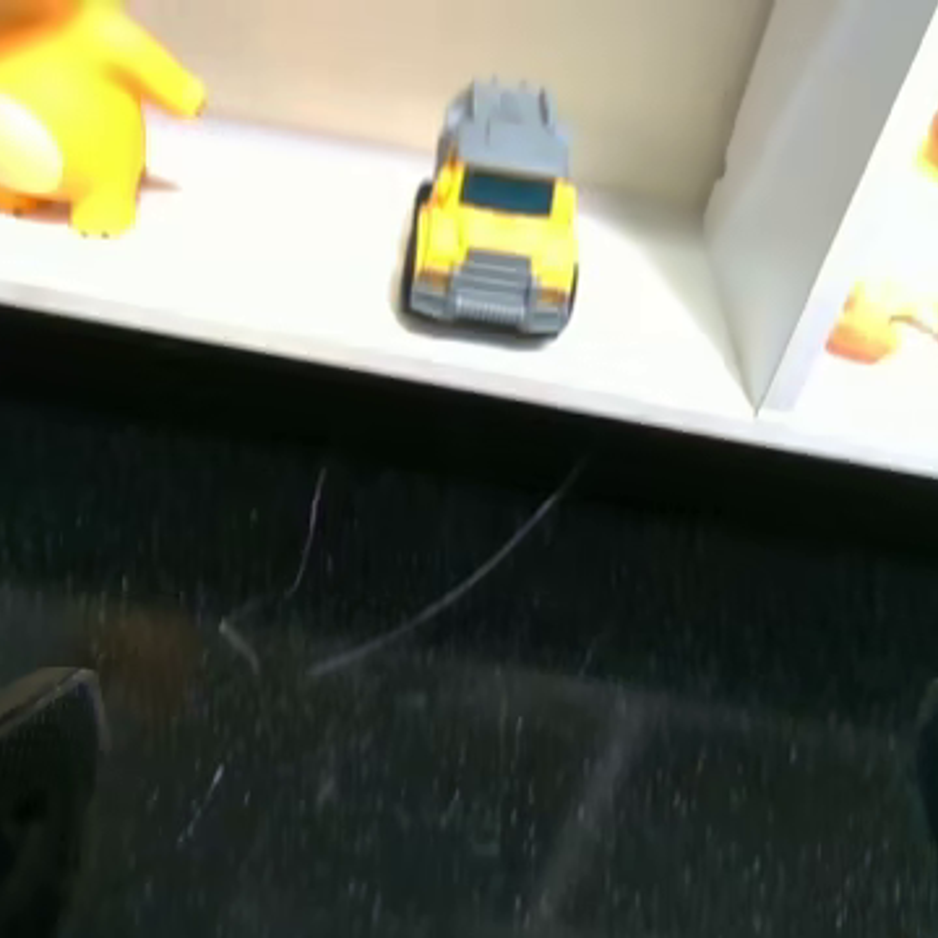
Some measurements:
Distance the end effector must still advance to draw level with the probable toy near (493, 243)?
About 0.22 m, forward only.
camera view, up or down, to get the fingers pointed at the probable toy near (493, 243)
Up in the wrist-cam view.
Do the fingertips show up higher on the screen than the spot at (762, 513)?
No.
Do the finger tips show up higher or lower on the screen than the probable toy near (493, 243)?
In the picture, the finger tips appear lower than the probable toy near (493, 243).
